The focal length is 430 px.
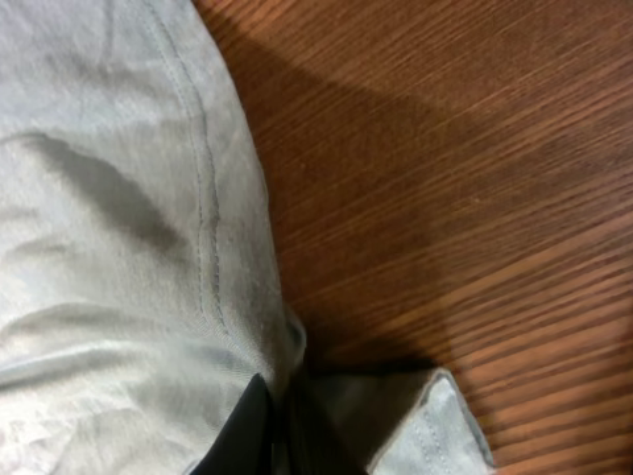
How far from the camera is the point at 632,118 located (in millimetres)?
139

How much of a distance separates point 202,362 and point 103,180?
0.094 m

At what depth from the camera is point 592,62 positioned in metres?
0.138

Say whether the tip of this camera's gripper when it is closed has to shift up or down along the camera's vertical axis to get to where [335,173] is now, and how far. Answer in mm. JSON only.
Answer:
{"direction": "up", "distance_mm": 59}

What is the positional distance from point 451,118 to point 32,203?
0.188m

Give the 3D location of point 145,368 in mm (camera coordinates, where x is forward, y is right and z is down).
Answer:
(198, -82, 63)

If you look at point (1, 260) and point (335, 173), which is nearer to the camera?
point (335, 173)

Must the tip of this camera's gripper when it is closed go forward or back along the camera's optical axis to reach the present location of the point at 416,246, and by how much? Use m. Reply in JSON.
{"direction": "forward", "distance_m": 0.070}

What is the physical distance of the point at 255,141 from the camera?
170 mm

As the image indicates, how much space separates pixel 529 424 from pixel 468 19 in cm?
14.9

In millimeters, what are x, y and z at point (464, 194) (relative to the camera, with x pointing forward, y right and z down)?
(156, 52, -15)

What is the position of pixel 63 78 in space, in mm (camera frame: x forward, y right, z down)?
(175, -109, -69)

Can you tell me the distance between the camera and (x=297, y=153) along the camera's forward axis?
0.167 metres

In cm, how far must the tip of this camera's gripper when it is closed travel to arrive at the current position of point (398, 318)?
8.9

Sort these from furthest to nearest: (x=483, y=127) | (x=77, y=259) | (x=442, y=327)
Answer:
(x=77, y=259) → (x=442, y=327) → (x=483, y=127)

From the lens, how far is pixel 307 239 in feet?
0.572

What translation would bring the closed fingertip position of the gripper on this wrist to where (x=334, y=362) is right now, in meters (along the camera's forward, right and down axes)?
(0.091, 0.016, 0.019)

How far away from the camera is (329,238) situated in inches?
6.77

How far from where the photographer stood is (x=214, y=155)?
17.3cm

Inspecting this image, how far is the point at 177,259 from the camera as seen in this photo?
184 mm

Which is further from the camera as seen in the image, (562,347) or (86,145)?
(86,145)

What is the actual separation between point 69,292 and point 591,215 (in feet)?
0.719

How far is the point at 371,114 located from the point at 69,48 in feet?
0.430

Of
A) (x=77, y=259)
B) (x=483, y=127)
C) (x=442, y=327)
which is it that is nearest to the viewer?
(x=483, y=127)

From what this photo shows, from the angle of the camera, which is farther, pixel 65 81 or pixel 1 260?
pixel 1 260

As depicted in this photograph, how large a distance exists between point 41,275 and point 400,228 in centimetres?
17.2

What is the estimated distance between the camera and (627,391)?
16.0cm
